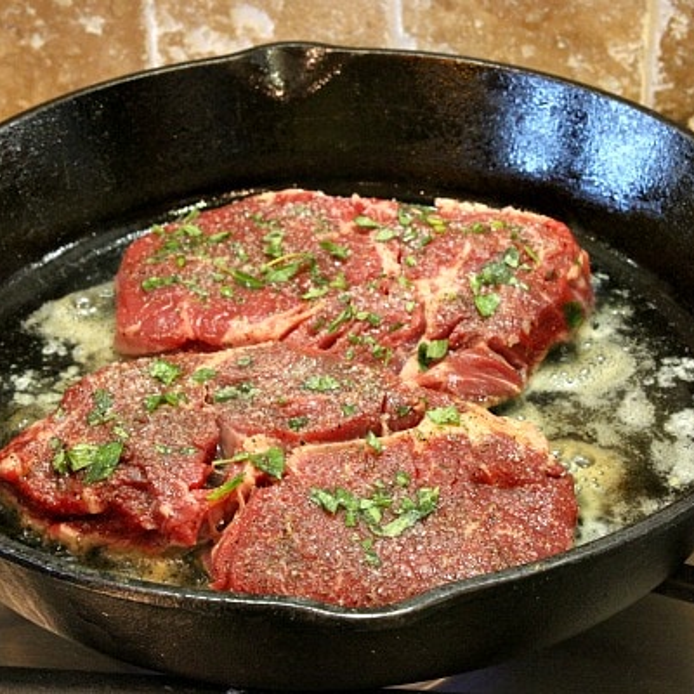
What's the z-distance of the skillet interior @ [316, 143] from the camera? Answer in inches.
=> 28.3 inches.
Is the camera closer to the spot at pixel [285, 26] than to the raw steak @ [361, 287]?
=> No.
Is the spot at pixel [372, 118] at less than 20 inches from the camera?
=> No.
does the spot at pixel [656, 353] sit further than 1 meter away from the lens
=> No.
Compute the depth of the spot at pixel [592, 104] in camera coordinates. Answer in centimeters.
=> 67.6 centimeters.
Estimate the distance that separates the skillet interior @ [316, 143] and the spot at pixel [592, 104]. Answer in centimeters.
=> 10.5 centimeters.
